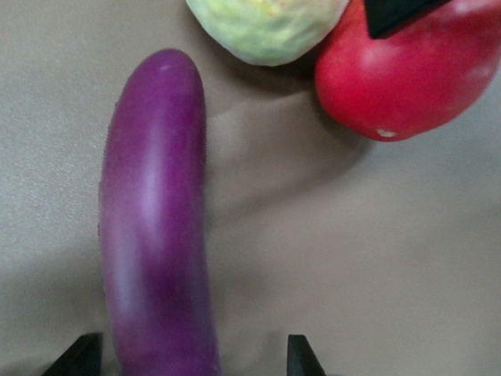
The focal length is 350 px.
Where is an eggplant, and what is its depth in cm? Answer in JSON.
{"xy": [157, 254], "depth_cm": 11.8}
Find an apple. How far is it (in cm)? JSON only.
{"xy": [406, 78], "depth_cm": 13.2}
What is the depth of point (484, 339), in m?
0.217
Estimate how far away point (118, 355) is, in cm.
12.3
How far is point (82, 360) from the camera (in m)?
0.135
